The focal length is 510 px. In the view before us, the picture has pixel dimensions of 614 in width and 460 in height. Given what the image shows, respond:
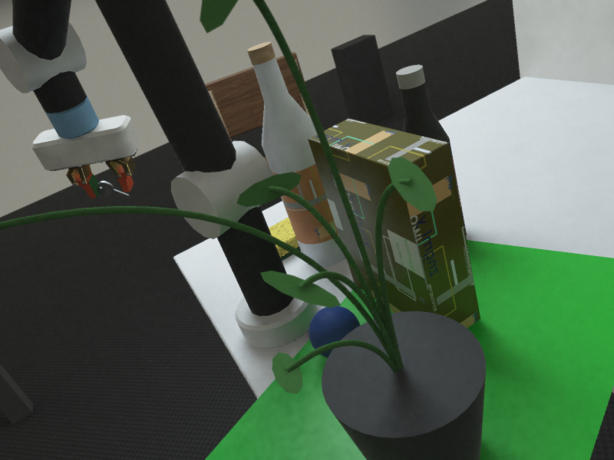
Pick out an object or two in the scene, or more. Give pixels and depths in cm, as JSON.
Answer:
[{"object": "ball", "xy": [331, 326], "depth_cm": 52.6}, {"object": "bottle", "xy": [295, 157], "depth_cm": 63.7}, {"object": "box", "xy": [408, 232], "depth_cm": 46.7}, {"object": "key", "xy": [110, 189], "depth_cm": 78.0}]

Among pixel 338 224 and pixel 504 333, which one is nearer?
pixel 504 333

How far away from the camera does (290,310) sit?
59.9 cm

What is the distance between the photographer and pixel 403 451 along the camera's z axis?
1.111ft

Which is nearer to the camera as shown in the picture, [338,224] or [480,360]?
[480,360]

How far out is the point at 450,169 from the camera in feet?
1.50

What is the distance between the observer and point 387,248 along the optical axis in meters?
0.52

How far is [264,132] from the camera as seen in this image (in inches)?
25.39

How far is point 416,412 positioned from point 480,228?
40.1 cm

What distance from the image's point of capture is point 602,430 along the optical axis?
1.27 metres

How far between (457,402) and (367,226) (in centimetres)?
23.8

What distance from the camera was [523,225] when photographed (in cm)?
66.2

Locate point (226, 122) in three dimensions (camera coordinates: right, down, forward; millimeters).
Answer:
(-347, -466, 2213)

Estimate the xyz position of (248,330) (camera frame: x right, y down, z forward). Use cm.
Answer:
(-6.9, 11.7, 59.9)

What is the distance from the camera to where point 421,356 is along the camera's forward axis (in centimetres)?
37.8

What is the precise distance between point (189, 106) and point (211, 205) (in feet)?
0.32

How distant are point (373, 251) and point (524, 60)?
764 mm

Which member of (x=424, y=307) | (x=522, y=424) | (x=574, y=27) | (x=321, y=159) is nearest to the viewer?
(x=522, y=424)
